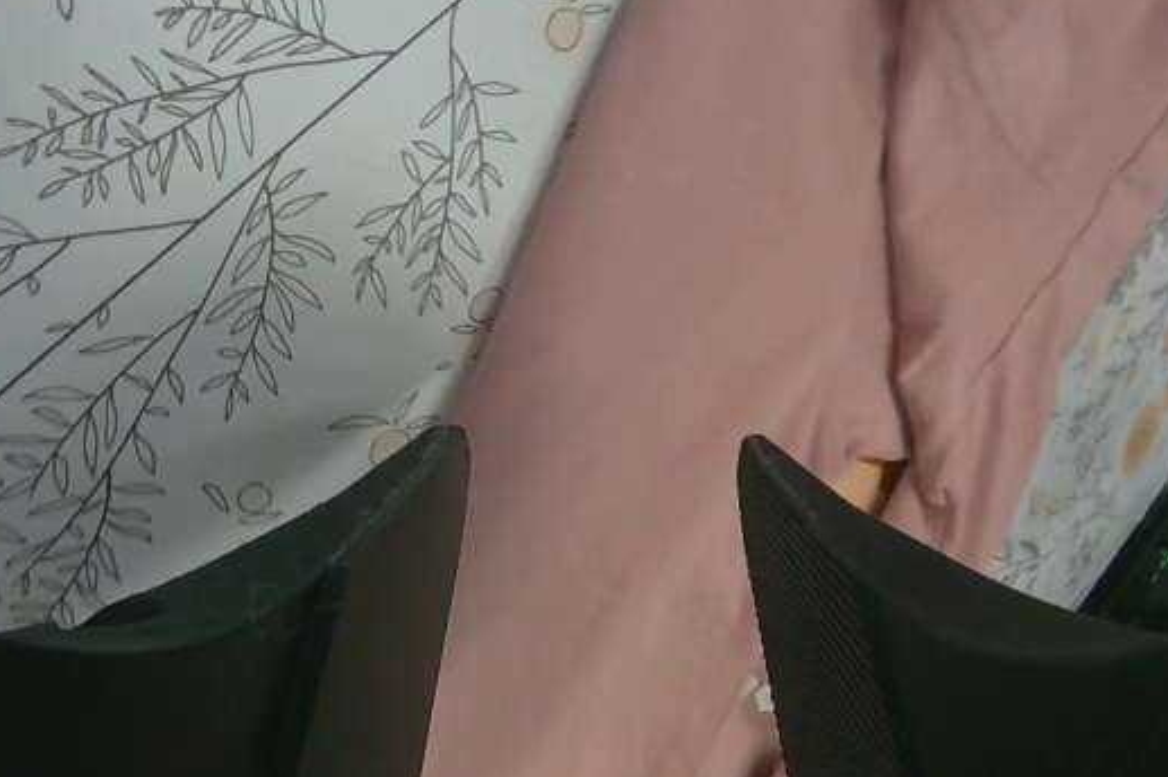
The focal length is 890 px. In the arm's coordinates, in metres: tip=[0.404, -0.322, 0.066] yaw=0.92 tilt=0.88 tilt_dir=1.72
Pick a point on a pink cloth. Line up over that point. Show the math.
Pink cloth: pixel (929, 35)
Spot straight below the gripper: (479, 393)
Offset right in the picture ≈ 0.122 m
Offset up in the picture ≈ 0.070 m
Picture right, in the arm's axes = (cos(yaw), sin(yaw)) = (cos(0.92), sin(0.92)) = (0.606, 0.796)
Picture up, in the arm's axes = (-sin(yaw), cos(yaw)) = (-0.796, 0.606)
Move = offset right × picture right + offset up × picture up = 0.122 × (0.606, 0.796) + 0.070 × (-0.796, 0.606) = (0.018, 0.140) m
New position = tip + move = (0.404, -0.322) + (0.018, 0.140) = (0.422, -0.182) m
Length of the move = √(0.018² + 0.140²) = 0.141 m
Lined up before moving (within 0.02 m)? 0.141 ≥ 0.02, so no
